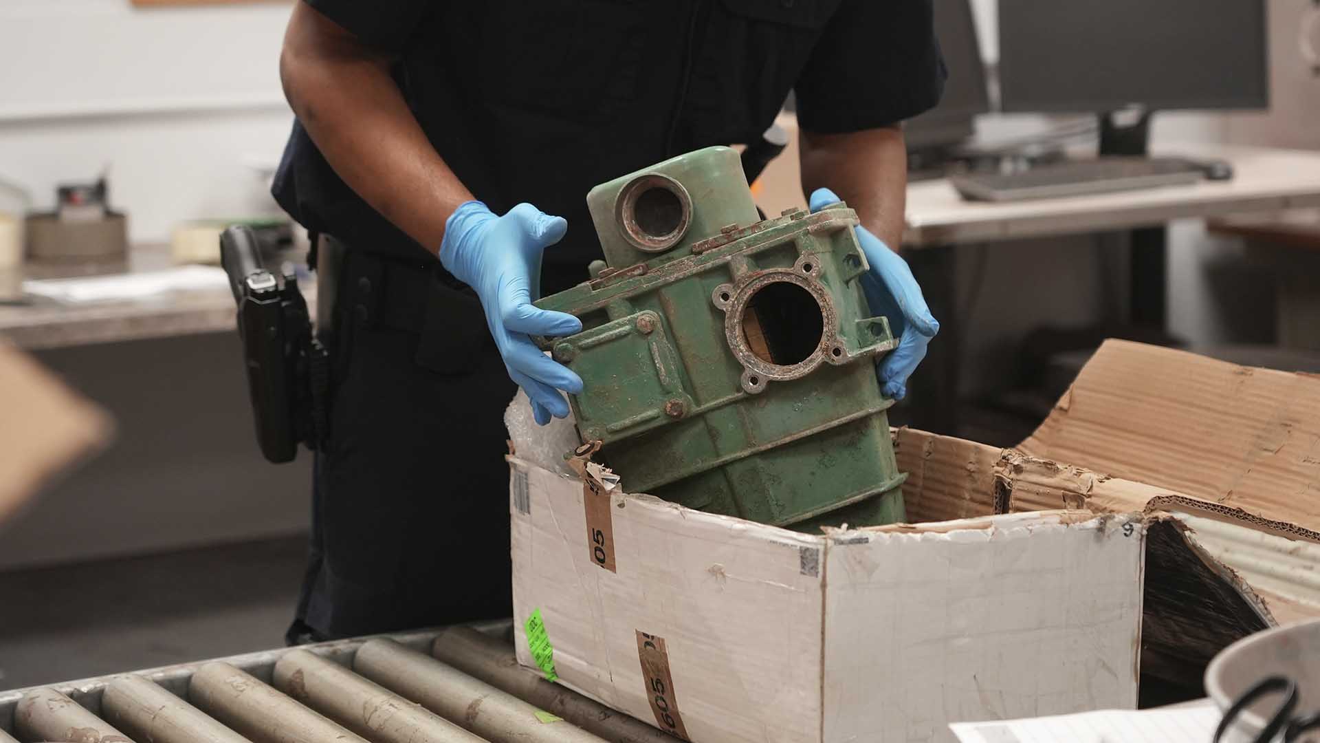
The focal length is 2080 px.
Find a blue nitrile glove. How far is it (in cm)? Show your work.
Pixel: (513, 294)
Edge pixels: (479, 201), (559, 415)
Size in the image = sqrt((559 - 479)**2 + (415 - 201)**2) = 228 px
Physical size ~ 19.6 cm
Depth = focal length * physical size / size in the image = 2080 * 19.6 / 228 = 178.8 cm
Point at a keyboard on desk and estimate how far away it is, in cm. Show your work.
Pixel: (1079, 179)
Edge pixels: (955, 186), (1203, 168)
Size in the image = sqrt((1203 - 955)**2 + (186 - 168)**2) = 249 px
Physical size ~ 40.9 cm
Depth = focal length * physical size / size in the image = 2080 * 40.9 / 249 = 341.7 cm
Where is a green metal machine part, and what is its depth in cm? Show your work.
Pixel: (730, 351)
Edge pixels: (619, 179), (849, 523)
Size in the image = sqrt((849 - 619)**2 + (523 - 179)**2) = 414 px
Physical size ~ 34.1 cm
Depth = focal length * physical size / size in the image = 2080 * 34.1 / 414 = 171.3 cm
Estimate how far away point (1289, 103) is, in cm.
409.0
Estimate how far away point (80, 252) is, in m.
3.423
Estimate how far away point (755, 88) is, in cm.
203.0
